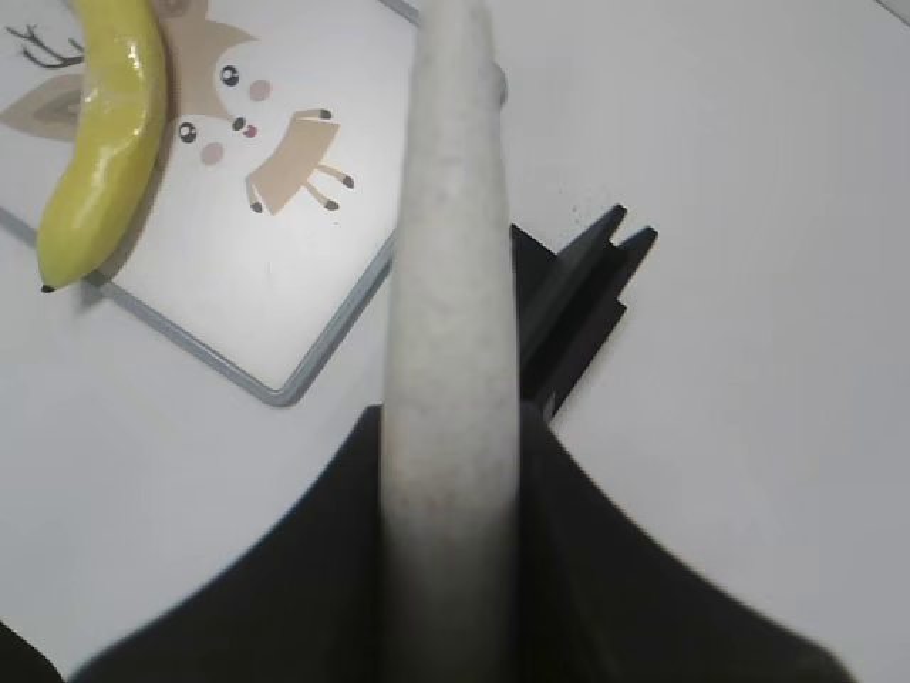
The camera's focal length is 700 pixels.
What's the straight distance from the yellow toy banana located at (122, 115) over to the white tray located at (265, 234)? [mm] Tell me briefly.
Just about 85 mm.

